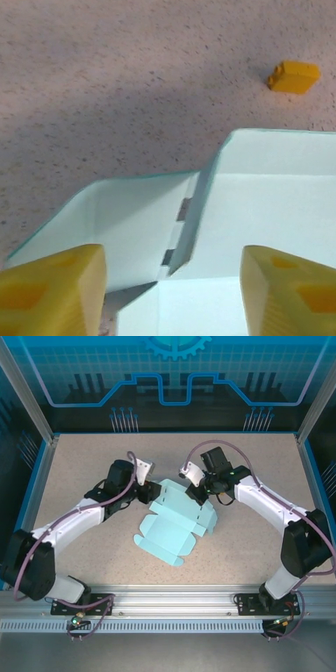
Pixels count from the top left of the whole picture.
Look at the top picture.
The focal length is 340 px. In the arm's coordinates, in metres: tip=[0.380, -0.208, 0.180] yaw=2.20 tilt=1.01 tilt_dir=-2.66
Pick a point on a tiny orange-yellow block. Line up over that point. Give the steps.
Tiny orange-yellow block: at (293, 76)
Where the gripper would land: (128, 297)
Error right in the image: about 0.150 m
Error up in the image: about 0.200 m
Image right, in the arm's axes = (cos(yaw), sin(yaw)) = (cos(2.20), sin(2.20)) = (-0.589, 0.808)
Image up, in the arm's axes = (-sin(yaw), cos(yaw)) = (-0.808, -0.589)
Move = error right * image right + error up * image up = 0.150 * (-0.589, 0.808) + 0.200 * (-0.808, -0.589) = (-0.250, 0.003) m
Goal = tip + move = (0.380, -0.208) + (-0.250, 0.003) = (0.130, -0.205) m
Distance to move = sqrt((-0.250)^2 + 0.003^2) = 0.250 m
Lined up before moving (within 0.02 m)? 0.250 >= 0.02, so no
